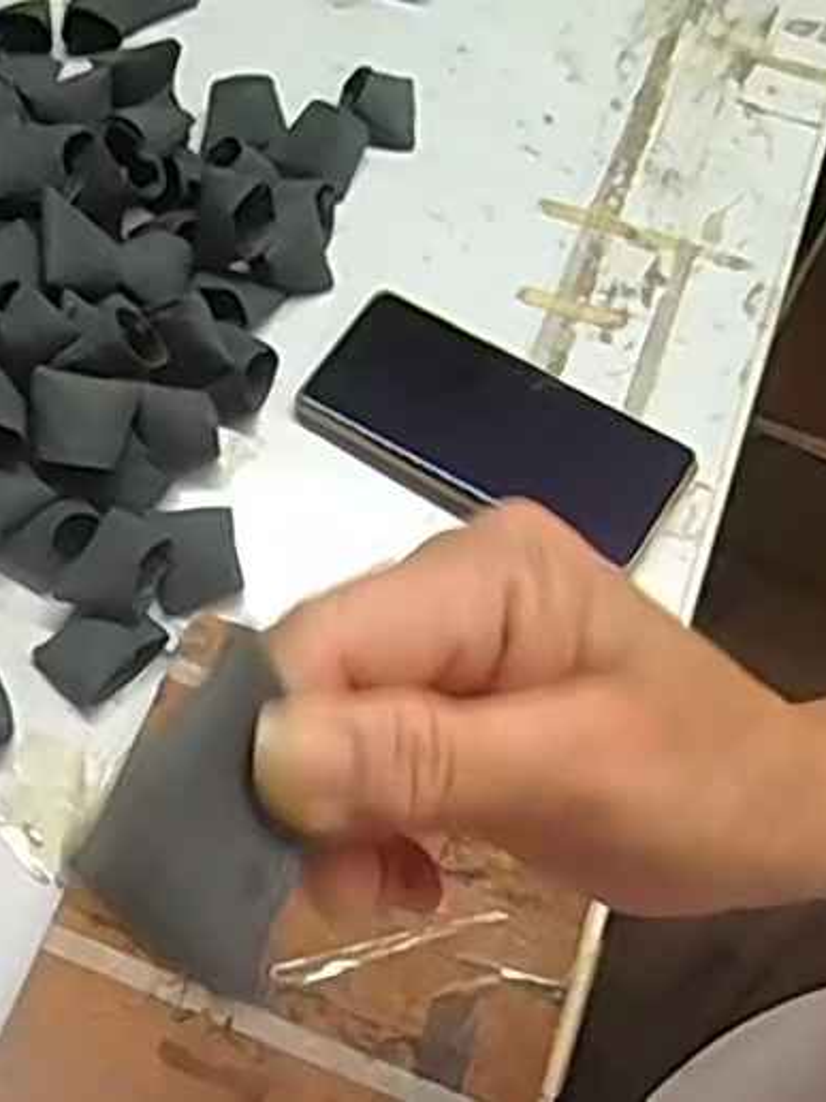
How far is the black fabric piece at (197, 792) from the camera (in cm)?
17.4
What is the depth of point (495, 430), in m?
0.525
